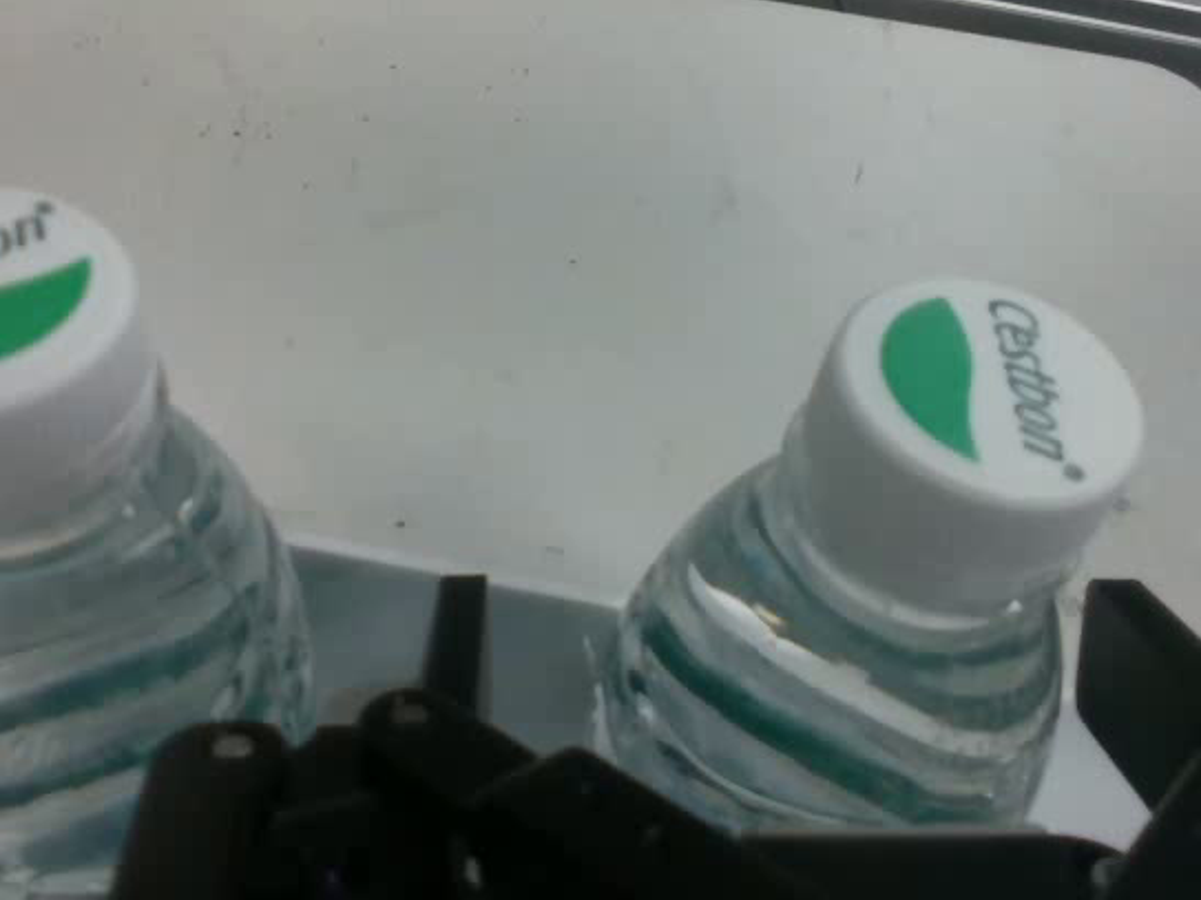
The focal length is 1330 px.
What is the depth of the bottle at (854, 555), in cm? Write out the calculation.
Real size ≈ 4.3 cm
Edges: (701, 509), (1055, 615)
Size in pixels = √((1055 − 701)² + (615 − 509)²) = 370 px
Depth = focal length × real size / size in pixels = 1330 × 4.3 / 370 = 15.5 cm
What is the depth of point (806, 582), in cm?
14.8
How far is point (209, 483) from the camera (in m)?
0.151
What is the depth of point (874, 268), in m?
0.417
